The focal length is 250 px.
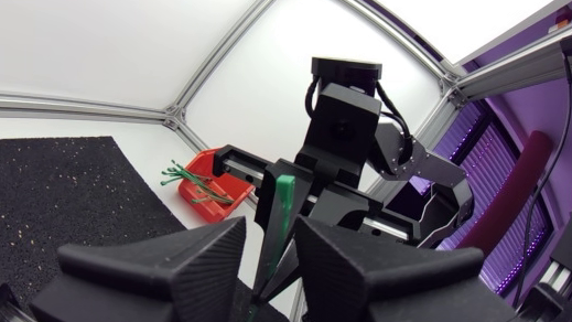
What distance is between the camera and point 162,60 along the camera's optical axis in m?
0.638

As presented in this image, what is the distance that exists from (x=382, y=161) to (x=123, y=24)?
23.53 inches

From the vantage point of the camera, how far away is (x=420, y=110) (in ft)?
2.446

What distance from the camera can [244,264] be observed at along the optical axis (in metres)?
0.535

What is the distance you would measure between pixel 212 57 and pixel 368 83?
2.463 ft

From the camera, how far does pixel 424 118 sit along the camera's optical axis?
744 mm

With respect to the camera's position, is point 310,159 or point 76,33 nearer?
point 310,159

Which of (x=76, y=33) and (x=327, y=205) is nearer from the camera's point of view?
(x=327, y=205)

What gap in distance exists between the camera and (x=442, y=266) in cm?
4.0

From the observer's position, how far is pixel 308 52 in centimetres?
79.1

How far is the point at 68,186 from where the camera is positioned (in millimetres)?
297

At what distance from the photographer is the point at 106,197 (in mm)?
358

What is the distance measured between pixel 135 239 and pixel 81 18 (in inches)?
17.77

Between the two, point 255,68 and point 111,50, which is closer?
point 111,50

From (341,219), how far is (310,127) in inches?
2.66

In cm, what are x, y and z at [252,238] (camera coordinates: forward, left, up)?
(66.1, 8.9, -21.4)

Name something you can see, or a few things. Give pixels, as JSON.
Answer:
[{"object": "tie", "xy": [286, 189]}, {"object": "red box", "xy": [216, 184]}]

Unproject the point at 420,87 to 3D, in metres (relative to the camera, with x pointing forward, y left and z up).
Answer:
(0.738, -0.461, 0.244)
